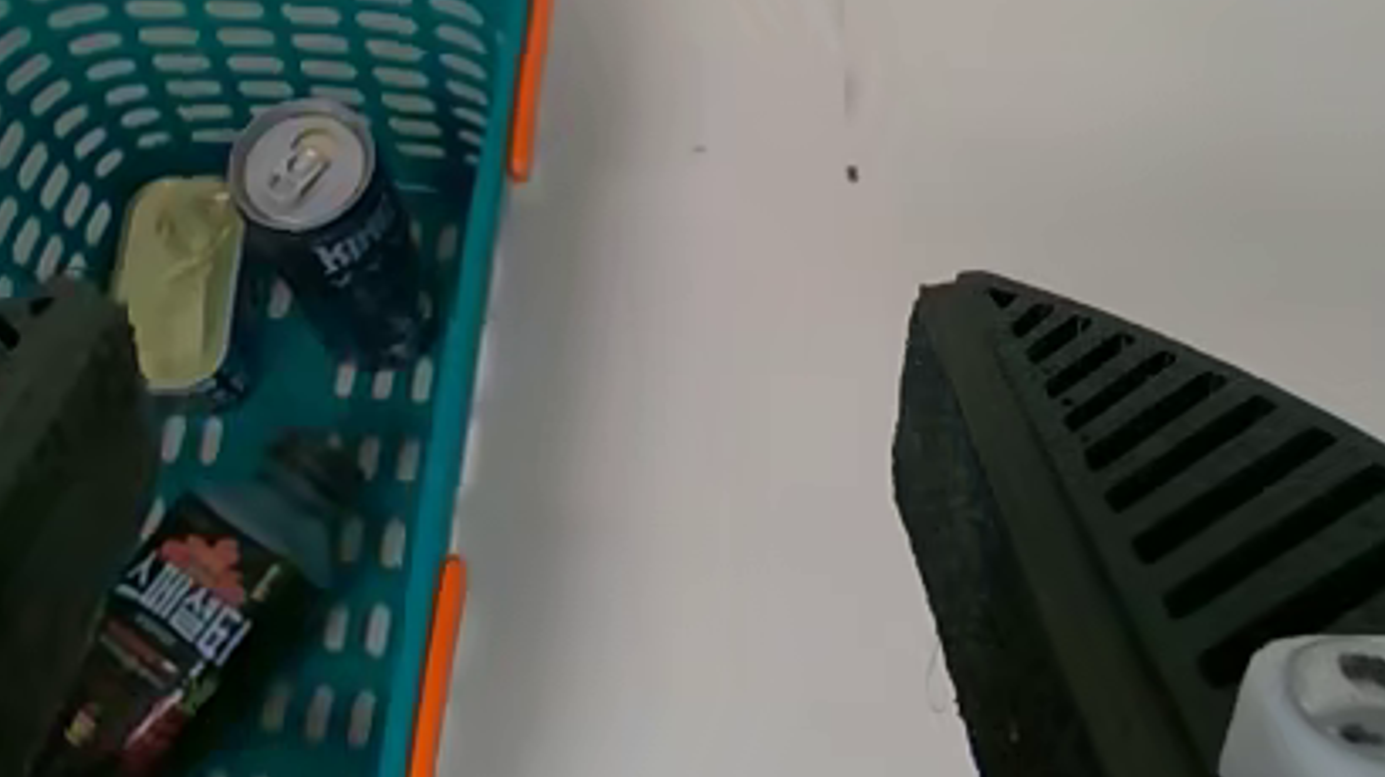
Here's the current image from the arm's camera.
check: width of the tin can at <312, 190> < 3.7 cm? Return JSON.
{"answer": false}
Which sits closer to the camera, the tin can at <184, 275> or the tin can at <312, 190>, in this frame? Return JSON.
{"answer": "tin can at <312, 190>"}
